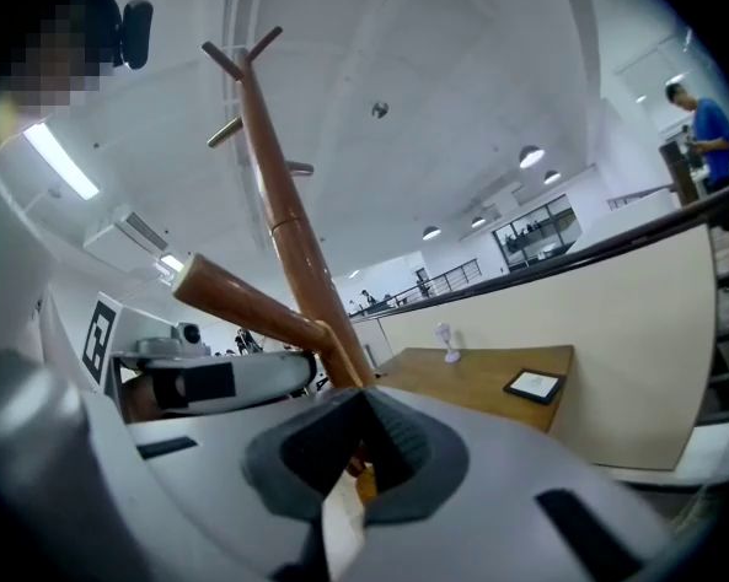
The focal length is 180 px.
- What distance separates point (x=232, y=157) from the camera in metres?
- around 1.66 metres
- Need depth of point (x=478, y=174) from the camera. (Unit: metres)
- around 4.18 metres
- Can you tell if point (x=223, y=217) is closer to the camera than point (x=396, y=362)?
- no
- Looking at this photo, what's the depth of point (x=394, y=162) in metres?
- around 3.22 metres
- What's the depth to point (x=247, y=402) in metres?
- around 0.08 metres
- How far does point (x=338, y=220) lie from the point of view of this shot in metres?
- around 4.66 metres
